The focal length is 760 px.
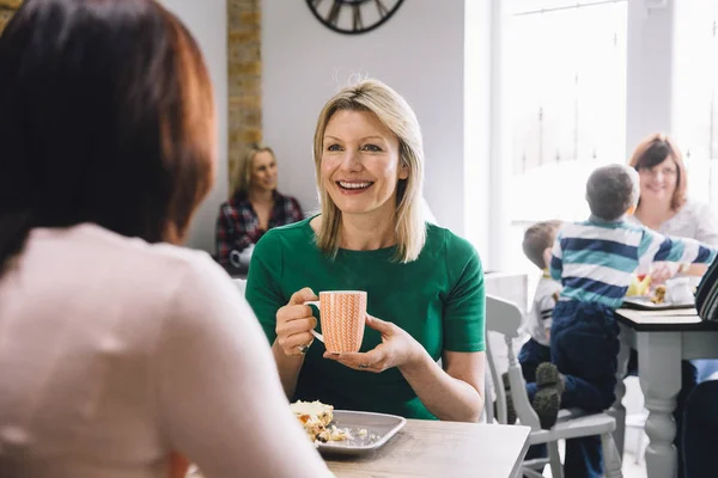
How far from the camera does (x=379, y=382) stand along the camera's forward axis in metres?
1.51

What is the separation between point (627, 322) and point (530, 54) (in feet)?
7.55

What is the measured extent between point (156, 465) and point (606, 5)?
4.24m

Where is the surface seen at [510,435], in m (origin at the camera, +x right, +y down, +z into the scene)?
(0.23, 0.30, 1.16)

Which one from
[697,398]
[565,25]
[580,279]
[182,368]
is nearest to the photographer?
[182,368]

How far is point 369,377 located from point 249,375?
105 centimetres

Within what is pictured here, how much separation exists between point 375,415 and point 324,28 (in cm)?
380

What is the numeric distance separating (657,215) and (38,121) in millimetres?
3354

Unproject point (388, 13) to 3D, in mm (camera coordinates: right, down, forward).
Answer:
(172, -1321, 4441)

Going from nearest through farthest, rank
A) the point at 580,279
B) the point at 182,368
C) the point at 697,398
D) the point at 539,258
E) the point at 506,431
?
the point at 182,368 < the point at 506,431 < the point at 697,398 < the point at 580,279 < the point at 539,258

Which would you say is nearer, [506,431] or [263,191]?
[506,431]

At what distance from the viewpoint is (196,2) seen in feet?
15.4

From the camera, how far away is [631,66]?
13.4 ft

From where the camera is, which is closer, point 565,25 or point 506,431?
point 506,431

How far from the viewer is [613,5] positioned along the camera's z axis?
4.17 meters

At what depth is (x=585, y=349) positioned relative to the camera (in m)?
2.76

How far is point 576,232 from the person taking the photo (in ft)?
9.82

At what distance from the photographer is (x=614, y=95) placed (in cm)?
417

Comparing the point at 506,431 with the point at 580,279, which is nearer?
the point at 506,431

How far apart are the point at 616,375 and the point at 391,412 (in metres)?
1.66

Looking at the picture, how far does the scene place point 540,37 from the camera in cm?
442

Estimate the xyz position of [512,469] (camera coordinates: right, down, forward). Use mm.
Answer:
(208, 312, 1026)

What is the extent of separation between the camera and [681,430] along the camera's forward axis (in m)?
2.78
